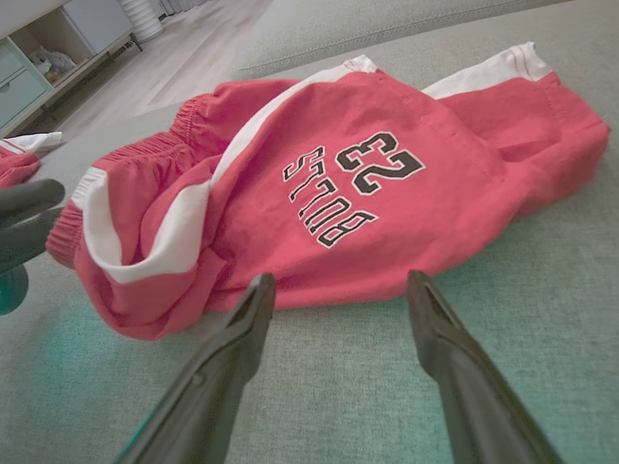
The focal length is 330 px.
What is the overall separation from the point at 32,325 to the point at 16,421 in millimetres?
65

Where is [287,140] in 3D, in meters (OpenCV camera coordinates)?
(-0.012, -0.050, 0.183)

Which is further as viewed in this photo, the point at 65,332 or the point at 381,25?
the point at 381,25

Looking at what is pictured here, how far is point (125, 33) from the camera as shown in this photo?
262.2 centimetres

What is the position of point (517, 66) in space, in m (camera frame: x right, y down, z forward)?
(0.123, -0.098, 0.186)

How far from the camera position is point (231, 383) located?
0.07 m

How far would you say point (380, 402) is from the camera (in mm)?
123

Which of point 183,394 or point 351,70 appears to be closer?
point 183,394

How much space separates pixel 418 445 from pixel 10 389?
0.809ft

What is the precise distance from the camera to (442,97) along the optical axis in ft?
0.62

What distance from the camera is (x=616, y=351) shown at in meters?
0.10

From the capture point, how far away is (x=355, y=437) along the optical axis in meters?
0.12

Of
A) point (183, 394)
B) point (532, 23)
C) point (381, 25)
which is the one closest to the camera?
point (183, 394)

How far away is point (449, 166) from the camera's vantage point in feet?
0.47

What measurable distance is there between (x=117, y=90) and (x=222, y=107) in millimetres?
2444

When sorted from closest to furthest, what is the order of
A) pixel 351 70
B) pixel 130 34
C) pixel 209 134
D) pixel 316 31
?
1. pixel 351 70
2. pixel 209 134
3. pixel 316 31
4. pixel 130 34

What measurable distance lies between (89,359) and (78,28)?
287.0 cm

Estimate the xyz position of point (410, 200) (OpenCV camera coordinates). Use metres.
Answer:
(0.043, -0.013, 0.136)

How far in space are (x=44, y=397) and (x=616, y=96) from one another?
0.38 m

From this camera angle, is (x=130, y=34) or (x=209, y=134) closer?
(x=209, y=134)

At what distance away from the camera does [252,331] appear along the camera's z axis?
0.08 metres

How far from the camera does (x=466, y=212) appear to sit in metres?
0.13

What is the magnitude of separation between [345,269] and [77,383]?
0.17 meters
